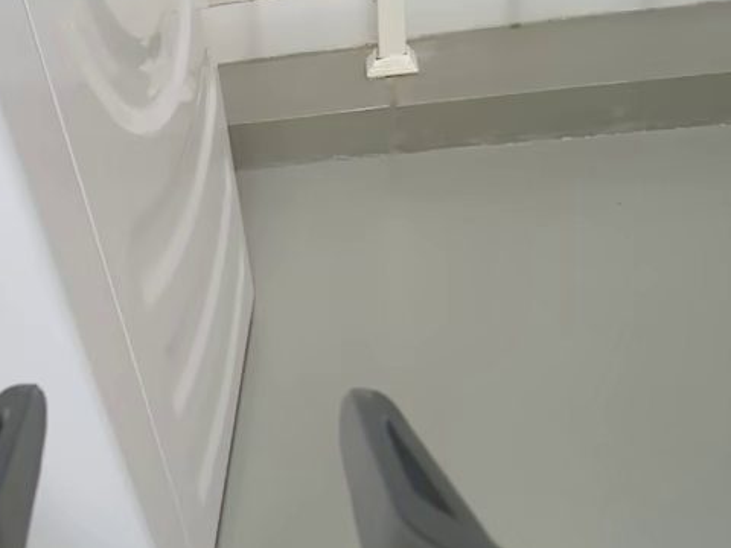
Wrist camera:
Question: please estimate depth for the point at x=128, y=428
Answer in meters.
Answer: 0.376 meters

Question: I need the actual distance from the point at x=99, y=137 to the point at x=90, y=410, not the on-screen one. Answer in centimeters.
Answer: 13.4 centimeters

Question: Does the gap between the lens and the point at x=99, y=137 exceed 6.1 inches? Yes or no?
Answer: yes

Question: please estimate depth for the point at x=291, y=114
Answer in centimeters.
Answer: 101.2 centimeters

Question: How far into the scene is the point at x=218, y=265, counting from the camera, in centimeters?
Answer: 63.2 centimeters

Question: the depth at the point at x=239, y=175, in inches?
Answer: 42.4 inches

